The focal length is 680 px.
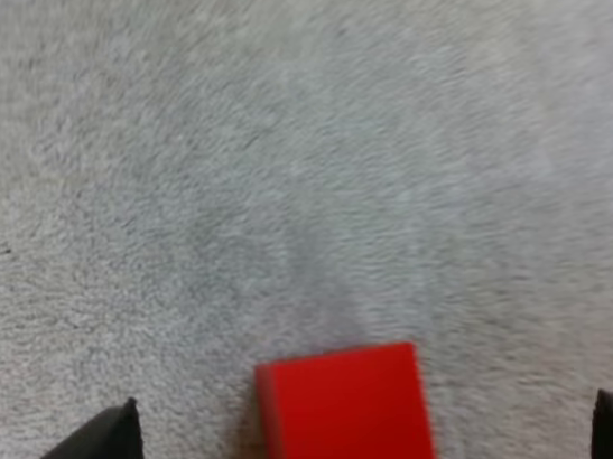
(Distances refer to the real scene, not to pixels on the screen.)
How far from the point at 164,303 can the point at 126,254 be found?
0.060 ft

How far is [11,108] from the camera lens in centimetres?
20.4

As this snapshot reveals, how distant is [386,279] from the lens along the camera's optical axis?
0.22 meters

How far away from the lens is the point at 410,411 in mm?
172

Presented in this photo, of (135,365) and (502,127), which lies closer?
(135,365)

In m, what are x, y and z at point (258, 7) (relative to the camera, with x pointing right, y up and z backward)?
(-0.015, 0.072, -0.225)

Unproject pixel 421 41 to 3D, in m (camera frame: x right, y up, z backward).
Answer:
(0.039, 0.064, -0.235)

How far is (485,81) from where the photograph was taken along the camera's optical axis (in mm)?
237

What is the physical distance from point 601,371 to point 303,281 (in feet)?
0.35

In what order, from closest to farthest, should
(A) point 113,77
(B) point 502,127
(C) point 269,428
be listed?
(C) point 269,428 → (A) point 113,77 → (B) point 502,127

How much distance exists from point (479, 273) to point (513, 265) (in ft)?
0.04

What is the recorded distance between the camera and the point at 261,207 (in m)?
0.21

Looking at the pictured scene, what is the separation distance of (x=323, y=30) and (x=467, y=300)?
0.10 metres

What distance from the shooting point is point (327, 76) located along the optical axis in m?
0.23

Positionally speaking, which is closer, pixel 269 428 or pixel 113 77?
pixel 269 428

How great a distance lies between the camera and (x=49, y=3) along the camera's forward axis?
0.21 meters

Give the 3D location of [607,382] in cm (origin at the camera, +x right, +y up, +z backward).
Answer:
(10.2, -5.2, -22.7)

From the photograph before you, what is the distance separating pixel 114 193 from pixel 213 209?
0.095 ft

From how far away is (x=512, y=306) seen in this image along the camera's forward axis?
0.23m

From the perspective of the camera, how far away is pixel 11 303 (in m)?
0.20

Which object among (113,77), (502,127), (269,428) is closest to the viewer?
(269,428)

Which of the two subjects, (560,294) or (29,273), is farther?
(560,294)
